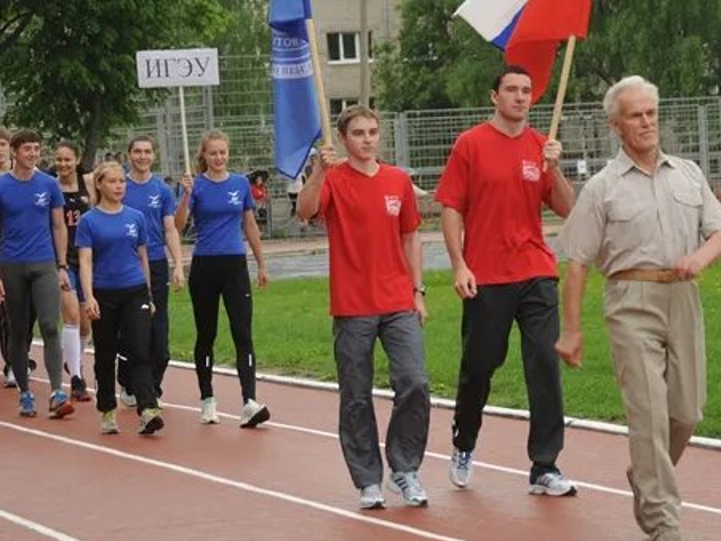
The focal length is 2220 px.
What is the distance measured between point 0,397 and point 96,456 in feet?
13.2

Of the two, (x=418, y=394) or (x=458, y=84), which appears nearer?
(x=418, y=394)

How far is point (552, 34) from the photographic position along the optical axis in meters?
12.0

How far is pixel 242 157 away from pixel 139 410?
102 feet

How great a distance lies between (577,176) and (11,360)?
3044 cm

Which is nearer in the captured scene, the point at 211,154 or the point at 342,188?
the point at 342,188

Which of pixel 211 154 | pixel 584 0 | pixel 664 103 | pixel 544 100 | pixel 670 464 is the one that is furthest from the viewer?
pixel 544 100

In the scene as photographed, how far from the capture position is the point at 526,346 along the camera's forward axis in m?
11.2

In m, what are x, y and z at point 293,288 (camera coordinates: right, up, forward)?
(-0.87, -0.24, 28.80)

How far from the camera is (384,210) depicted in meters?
11.1

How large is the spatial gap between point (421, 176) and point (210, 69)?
23262 mm

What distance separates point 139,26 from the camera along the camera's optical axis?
154ft

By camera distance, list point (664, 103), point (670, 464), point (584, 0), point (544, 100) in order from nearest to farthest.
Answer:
point (670, 464), point (584, 0), point (664, 103), point (544, 100)

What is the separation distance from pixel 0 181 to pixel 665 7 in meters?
48.5

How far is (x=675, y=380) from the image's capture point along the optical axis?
9593 mm

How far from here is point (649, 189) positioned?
31.6 ft

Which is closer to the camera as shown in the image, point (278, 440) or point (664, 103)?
point (278, 440)

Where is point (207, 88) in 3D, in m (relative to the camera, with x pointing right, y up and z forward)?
(-3.21, 3.79, 46.33)

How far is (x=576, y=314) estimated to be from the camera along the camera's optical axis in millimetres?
9566

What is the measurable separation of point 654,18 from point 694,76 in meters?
2.13

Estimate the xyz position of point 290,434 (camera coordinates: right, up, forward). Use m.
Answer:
(-0.45, -1.05, 14.23)

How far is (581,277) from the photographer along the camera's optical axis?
9641mm

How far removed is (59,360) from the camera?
1581 centimetres
